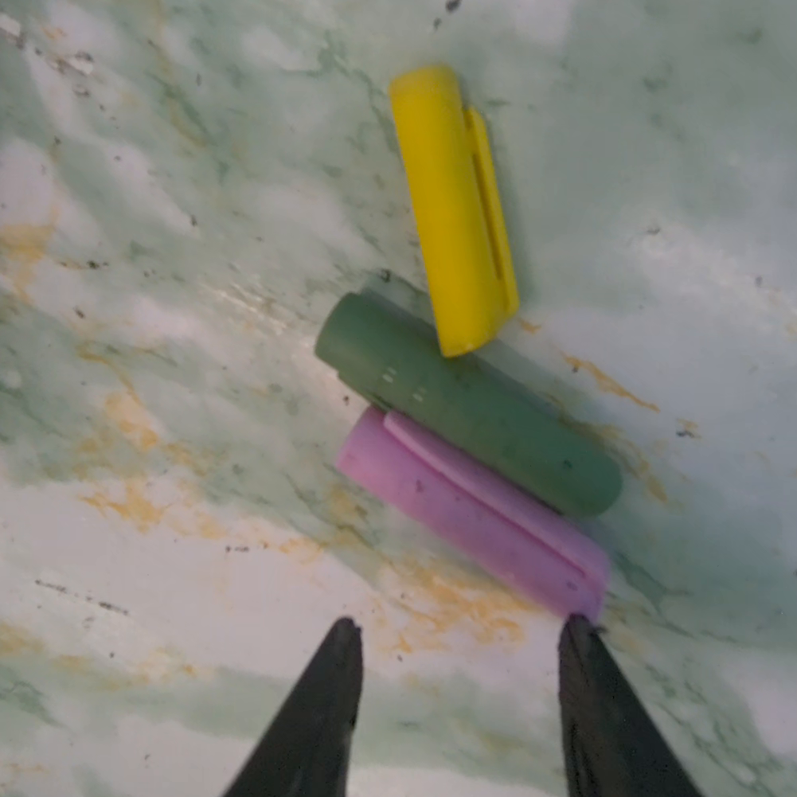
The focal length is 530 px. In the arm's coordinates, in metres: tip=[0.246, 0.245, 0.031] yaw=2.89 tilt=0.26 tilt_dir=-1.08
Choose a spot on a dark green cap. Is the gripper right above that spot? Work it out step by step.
Dark green cap: at (464, 408)
Spot straight below the gripper: (468, 563)
Gap right in the picture ≈ 0.001 m
Gap up in the picture ≈ 0.039 m
Picture right, in the arm's axes = (cos(yaw), sin(yaw)) = (cos(2.89), sin(2.89)) = (-0.969, 0.249)
Picture up, in the arm's axes = (-sin(yaw), cos(yaw)) = (-0.249, -0.969)
Move = gap right × picture right + gap up × picture up = 0.001 × (-0.969, 0.249) + 0.039 × (-0.249, -0.969) = (-0.011, -0.038) m
Target = tip + move = (0.246, 0.245) + (-0.011, -0.038) = (0.235, 0.207) m
Distance to move = √((-0.011)² + (-0.038)²) = 0.040 m
Lined up (within 0.02 m)? 0.040 ≥ 0.02, so no
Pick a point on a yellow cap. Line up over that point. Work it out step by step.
Yellow cap: at (456, 209)
Spot straight below the gripper: (468, 563)
Gap right in the picture ≈ 0.000 m
Gap up in the picture ≈ 0.070 m
Picture right, in the arm's axes = (cos(yaw), sin(yaw)) = (cos(2.89), sin(2.89)) = (-0.969, 0.249)
Picture up, in the arm's axes = (-sin(yaw), cos(yaw)) = (-0.249, -0.969)
Move = gap right × picture right + gap up × picture up = 0.000 × (-0.969, 0.249) + 0.070 × (-0.249, -0.969) = (-0.017, -0.068) m
Target = tip + move = (0.246, 0.245) + (-0.017, -0.068) = (0.229, 0.177) m
Distance to move = √((-0.017)² + (-0.068)²) = 0.070 m
Already lined up (within 0.02 m)? 0.070 ≥ 0.02, so no
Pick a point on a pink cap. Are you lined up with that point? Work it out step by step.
Pink cap: at (472, 519)
Spot straight below the gripper: (468, 563)
Gap right in the picture ≈ 0.003 m
Gap up in the picture ≈ 0.018 m
Picture right, in the arm's axes = (cos(yaw), sin(yaw)) = (cos(2.89), sin(2.89)) = (-0.969, 0.249)
Picture up, in the arm's axes = (-sin(yaw), cos(yaw)) = (-0.249, -0.969)
Move = gap right × picture right + gap up × picture up = 0.003 × (-0.969, 0.249) + 0.018 × (-0.249, -0.969) = (-0.007, -0.017) m
Target = tip + move = (0.246, 0.245) + (-0.007, -0.017) = (0.239, 0.228) m
Distance to move = √((-0.007)² + (-0.017)²) = 0.018 m
Lined up (within 0.02 m)? 0.018 < 0.02, so yes
